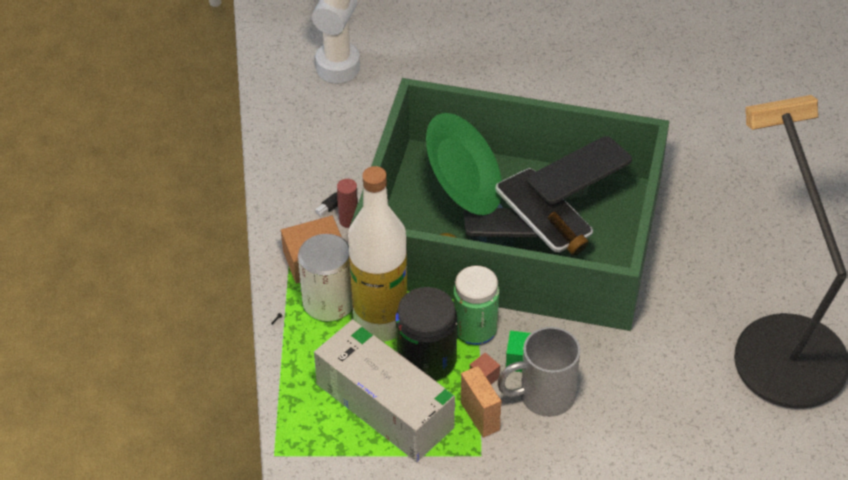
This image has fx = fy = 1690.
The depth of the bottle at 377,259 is 7.3 feet.
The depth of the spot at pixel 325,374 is 7.4 feet.
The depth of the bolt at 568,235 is 7.7 feet.
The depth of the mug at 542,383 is 7.3 feet.
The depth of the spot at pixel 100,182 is 11.9 feet.
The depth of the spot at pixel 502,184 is 8.0 feet.
